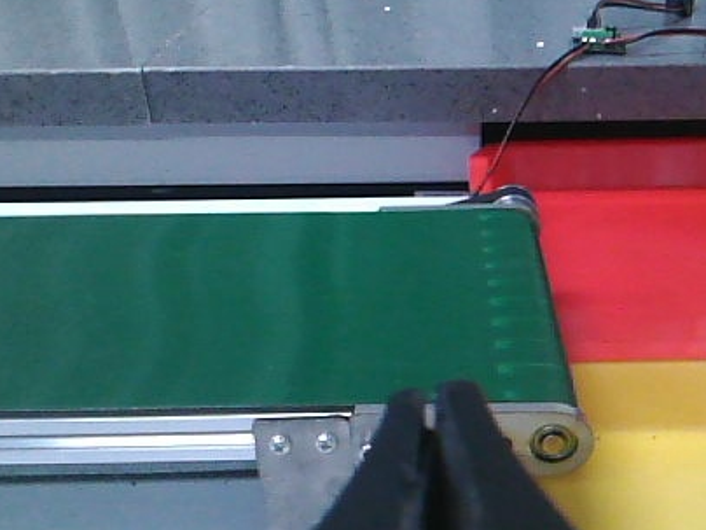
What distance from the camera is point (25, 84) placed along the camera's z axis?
57.8cm

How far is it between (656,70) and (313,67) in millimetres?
221

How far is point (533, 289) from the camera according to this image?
353 millimetres

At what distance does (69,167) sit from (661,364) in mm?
433

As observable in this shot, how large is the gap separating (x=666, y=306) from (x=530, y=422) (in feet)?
0.664

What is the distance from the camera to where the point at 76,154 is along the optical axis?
614mm

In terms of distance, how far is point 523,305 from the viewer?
343 millimetres

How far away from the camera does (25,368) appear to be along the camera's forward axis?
0.329 metres

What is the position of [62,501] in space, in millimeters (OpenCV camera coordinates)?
(-115, 94, 364)

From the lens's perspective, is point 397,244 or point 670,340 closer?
point 397,244

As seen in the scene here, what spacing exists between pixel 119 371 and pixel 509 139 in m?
0.345

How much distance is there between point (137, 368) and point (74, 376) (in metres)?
0.021

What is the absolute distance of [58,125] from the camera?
59.3 centimetres

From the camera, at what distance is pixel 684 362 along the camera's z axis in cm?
36.4

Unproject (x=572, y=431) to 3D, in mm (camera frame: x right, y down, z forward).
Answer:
(73, 55, 286)

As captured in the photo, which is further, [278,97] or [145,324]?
[278,97]

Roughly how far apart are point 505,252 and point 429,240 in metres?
0.037

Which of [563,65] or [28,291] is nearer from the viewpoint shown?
[28,291]

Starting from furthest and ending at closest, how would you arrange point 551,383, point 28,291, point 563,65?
point 563,65, point 28,291, point 551,383

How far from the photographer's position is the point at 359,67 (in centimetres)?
55.6

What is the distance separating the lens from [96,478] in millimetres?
344

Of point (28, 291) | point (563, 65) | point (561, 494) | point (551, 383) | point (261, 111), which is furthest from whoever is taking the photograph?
point (261, 111)

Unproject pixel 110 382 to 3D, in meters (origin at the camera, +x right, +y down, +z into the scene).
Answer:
(-0.085, 0.041, 0.316)
